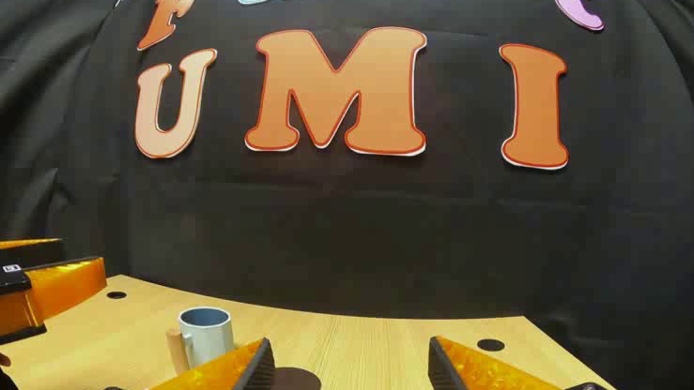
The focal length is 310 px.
- direct distance the spot at column 297, row 65–the spot at column 151, row 95 (meters): 0.44
- closer to camera (the spot at column 151, row 95 vs the spot at column 582, row 275): spot at column 582, row 275
- the spot at column 297, row 65 z-depth (meters): 0.56
- depth reading for the spot at column 345, row 78 (meters): 0.54
